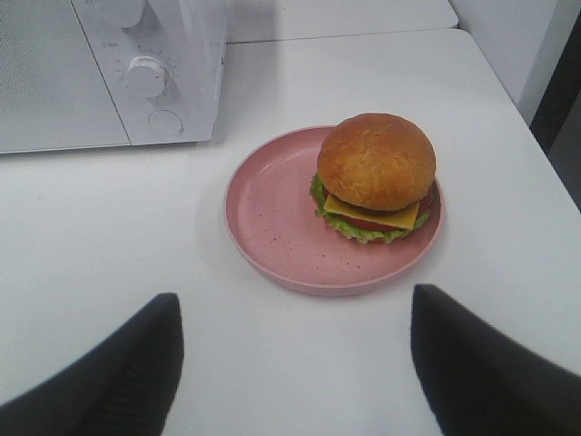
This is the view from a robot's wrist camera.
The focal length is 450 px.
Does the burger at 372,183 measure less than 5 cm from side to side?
no

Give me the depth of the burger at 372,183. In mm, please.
I'd say 359 mm.

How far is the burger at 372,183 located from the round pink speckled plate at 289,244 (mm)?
Roughly 109 mm in a straight line.

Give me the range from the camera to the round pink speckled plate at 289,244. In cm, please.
I'd say 42.6 cm.

